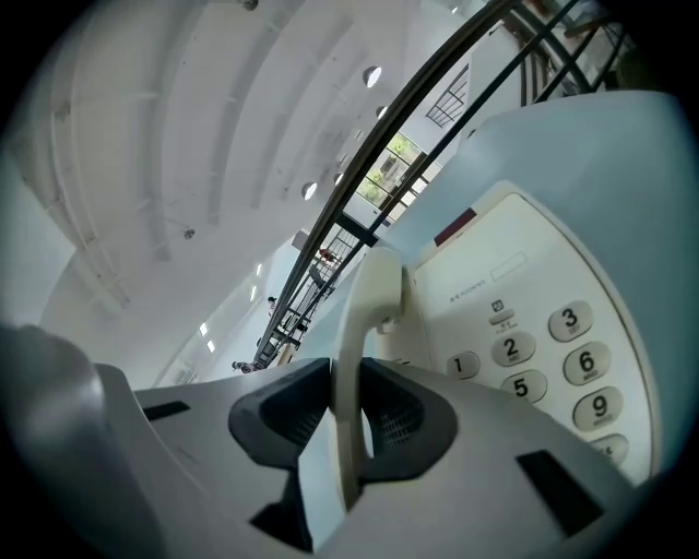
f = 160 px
Prompt: If you measured from the camera, would point <220, 166> or point <333, 241> be closer?
[A] point <333, 241>
[B] point <220, 166>
Response: B

Prompt: Is the camera closer to point <277, 314> than to point <298, 163>?
[A] No
[B] Yes
Response: B

Prompt: Please report the distance between the lens and point <352, 177>.
[A] 37 cm
[B] 62 cm
Response: B

Prompt: What's the distance to point <216, 253> from the camera position?
[A] 323 cm
[B] 217 cm
[C] 98 cm
[D] 146 cm
Response: A

Prompt: How far off is point <220, 244> from whoever took this picture?
[A] 174 cm
[B] 659 cm
[C] 338 cm
Response: C

Prompt: how far is point <220, 166> from point <352, 177> in real life
[A] 746 cm
[B] 187 cm
[C] 1490 cm
[D] 373 cm
Response: D

